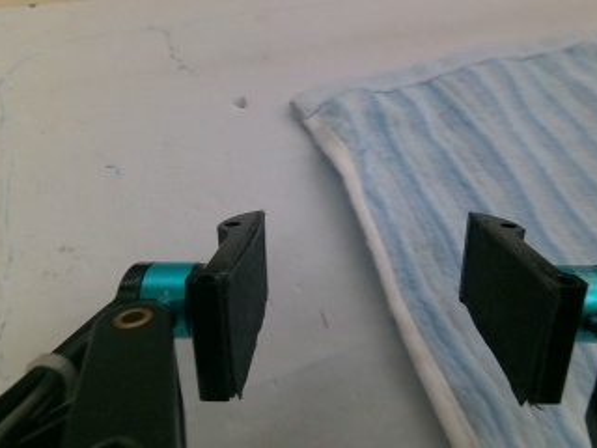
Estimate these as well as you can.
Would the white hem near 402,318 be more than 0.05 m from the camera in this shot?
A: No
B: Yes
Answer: B
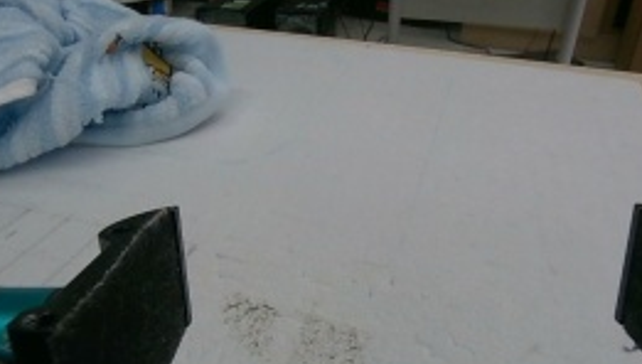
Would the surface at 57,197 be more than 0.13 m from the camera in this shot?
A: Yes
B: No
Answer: A
